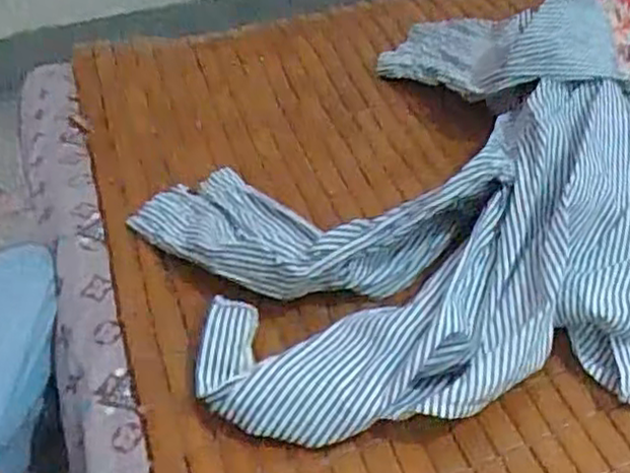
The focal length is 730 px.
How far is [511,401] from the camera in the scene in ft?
1.642

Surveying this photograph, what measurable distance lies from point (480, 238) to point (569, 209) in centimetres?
7.3

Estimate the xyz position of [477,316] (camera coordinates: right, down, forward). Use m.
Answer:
(0.118, 0.058, 0.519)

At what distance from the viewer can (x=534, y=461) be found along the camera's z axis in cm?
47.9

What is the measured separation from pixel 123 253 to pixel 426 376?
0.930 feet

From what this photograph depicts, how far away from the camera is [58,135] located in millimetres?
792

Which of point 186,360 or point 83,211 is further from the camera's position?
point 83,211

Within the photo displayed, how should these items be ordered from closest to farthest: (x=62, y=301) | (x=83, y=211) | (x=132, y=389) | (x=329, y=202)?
(x=132, y=389)
(x=62, y=301)
(x=83, y=211)
(x=329, y=202)

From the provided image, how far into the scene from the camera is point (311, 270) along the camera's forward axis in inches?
22.12

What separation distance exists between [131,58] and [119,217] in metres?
0.245

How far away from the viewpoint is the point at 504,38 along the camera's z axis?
29.42 inches

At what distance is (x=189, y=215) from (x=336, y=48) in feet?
1.427

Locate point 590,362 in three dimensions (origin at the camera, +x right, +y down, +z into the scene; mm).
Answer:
(202, 93, 514)

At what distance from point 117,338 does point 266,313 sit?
0.113 metres

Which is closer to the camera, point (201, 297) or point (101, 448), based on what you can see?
point (101, 448)

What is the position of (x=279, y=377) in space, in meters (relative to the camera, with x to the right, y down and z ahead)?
(-0.024, 0.097, 0.510)

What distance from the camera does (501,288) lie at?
1.764 ft

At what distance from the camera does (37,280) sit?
616 mm

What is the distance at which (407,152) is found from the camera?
759mm

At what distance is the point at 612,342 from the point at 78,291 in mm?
416

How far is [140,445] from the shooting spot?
51.1cm

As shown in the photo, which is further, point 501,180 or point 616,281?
point 501,180

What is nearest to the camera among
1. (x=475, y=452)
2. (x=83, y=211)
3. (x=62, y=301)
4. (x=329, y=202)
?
(x=475, y=452)
